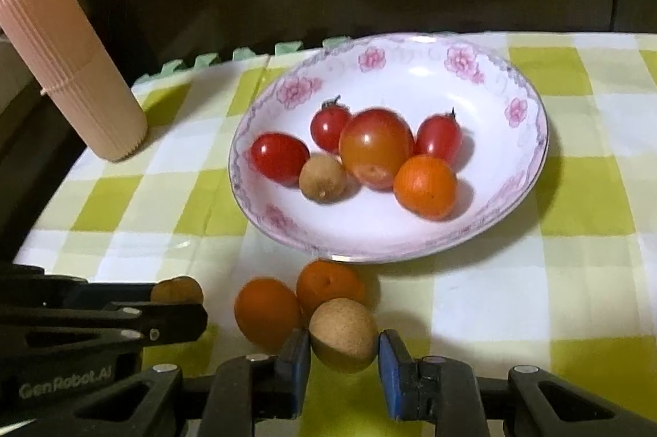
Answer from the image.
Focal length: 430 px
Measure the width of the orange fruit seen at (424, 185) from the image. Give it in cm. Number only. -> 3
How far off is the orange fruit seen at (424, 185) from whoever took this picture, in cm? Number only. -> 20
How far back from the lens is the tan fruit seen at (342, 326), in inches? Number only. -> 5
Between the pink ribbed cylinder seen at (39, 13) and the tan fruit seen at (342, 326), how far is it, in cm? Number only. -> 28
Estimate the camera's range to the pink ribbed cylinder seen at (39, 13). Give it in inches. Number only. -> 8
